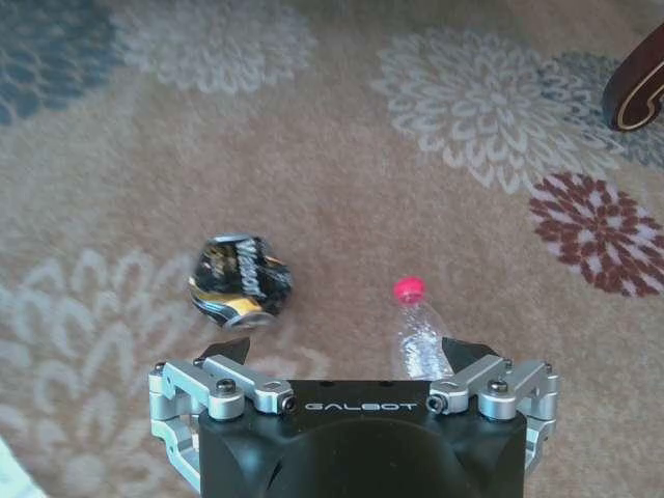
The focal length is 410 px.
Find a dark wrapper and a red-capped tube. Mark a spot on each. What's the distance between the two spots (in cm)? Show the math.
Dark wrapper: at (240, 281), depth ≈ 40.7 cm
Red-capped tube: at (415, 332), depth ≈ 42.9 cm
Gap in the image plane ≈ 18.9 cm
Depth gap = 42.9 - 40.7 = 2.2 cm
Distance = √(gap in the image plane² + depth gap²) = √(18.9² + 2.2²) = 19.0 cm
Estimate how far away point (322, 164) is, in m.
0.556
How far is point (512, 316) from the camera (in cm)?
47.1
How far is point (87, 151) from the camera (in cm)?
50.5
